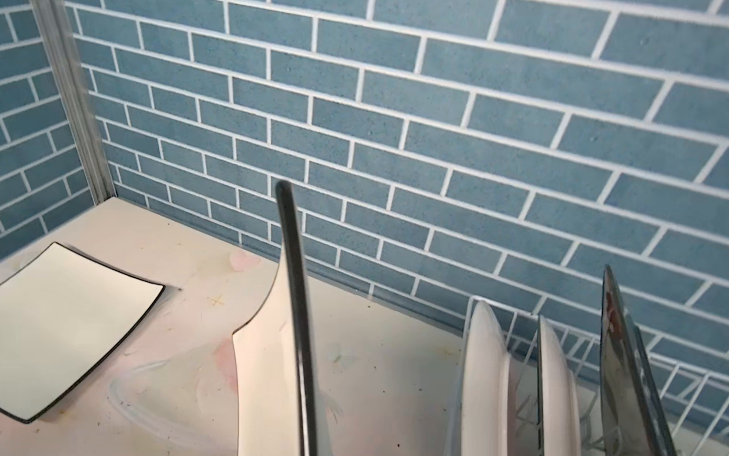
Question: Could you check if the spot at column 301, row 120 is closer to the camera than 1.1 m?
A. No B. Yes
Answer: B

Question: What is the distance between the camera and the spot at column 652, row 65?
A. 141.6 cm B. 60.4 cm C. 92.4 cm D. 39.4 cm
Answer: D

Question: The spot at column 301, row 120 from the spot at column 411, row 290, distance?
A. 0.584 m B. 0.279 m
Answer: B

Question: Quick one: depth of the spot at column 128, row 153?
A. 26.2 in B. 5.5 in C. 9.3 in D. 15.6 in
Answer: A

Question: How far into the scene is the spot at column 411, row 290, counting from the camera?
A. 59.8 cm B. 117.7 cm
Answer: A

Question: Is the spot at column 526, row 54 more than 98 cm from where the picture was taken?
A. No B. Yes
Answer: A

